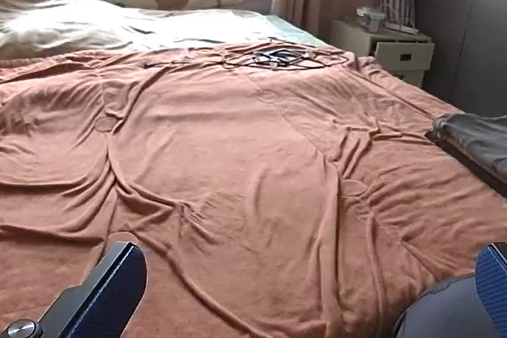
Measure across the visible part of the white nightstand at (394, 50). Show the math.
Real span ≈ 53.9 cm
Edges: (332, 25), (429, 64)
Span in pixels = √((429 - 332)² + (64 - 25)²) = 105 px
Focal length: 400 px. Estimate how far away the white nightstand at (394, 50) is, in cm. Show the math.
Distance from the camera = focal length · real span / span in pixels = 400 · 53.9 / 105 = 205.3 cm
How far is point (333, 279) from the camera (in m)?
0.422
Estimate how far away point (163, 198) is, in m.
0.525
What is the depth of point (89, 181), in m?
0.538
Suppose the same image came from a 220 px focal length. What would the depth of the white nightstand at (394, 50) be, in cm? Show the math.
Distance from the camera = focal length · real span / span in pixels = 220 · 53.9 / 105 = 112.9 cm
